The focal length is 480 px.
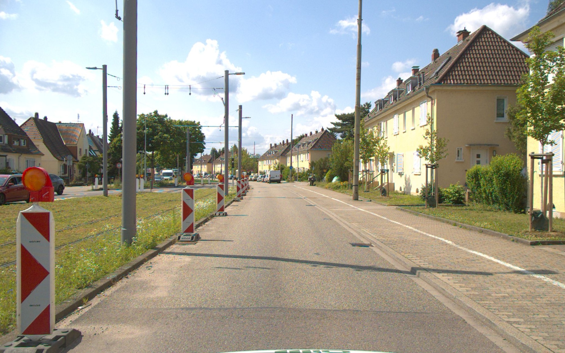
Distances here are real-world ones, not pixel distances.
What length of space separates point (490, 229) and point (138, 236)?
28.3 feet

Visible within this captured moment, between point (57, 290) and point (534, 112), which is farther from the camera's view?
point (534, 112)

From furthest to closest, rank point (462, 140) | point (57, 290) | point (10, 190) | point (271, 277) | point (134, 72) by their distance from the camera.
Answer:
point (462, 140) → point (10, 190) → point (134, 72) → point (271, 277) → point (57, 290)

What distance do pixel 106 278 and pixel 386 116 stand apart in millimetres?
35733

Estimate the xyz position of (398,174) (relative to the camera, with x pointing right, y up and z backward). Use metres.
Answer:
(8.46, -0.04, -35.96)

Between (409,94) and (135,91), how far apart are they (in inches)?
1111

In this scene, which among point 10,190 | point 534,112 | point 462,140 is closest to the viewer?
point 534,112

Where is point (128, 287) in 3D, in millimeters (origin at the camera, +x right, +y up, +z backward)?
(-2103, -1436, -6302)

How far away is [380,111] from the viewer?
44587mm

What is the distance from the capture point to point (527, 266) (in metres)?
7.69

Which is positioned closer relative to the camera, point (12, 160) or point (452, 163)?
point (452, 163)

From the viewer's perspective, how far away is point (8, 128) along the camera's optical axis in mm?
59095

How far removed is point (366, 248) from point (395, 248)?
64 cm

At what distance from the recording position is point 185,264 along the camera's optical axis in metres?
7.93

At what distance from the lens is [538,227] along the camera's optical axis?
1148 centimetres

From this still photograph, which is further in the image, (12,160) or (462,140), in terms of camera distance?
(12,160)

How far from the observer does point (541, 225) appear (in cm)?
1148

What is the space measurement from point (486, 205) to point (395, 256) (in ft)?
41.6

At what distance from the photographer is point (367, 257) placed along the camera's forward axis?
344 inches

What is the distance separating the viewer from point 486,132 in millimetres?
27674

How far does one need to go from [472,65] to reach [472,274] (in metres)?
24.0

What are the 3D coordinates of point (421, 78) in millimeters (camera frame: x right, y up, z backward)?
(10105, 6854, -35819)

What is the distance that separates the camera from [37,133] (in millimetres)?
68476
